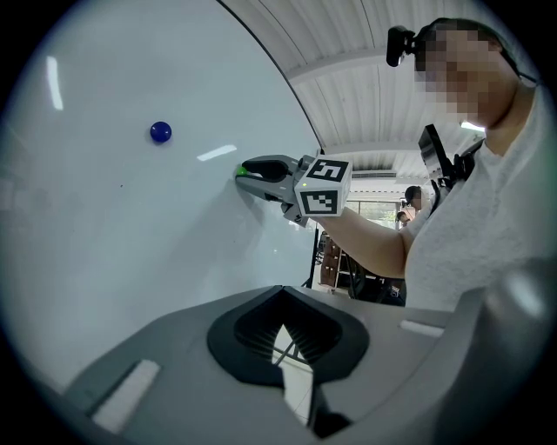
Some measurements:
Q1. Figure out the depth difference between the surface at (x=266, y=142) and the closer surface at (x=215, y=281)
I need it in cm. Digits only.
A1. 10.3

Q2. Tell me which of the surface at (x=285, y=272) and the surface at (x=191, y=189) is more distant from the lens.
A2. surface at (x=285, y=272)

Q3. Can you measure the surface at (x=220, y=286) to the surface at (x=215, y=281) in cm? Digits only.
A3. 1.9

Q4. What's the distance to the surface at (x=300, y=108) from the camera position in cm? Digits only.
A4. 50.7

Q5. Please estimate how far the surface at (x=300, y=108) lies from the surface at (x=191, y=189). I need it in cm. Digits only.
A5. 63.8

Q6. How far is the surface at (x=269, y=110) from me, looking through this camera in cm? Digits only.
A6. 31.4

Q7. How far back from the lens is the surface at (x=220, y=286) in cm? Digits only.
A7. 22.7

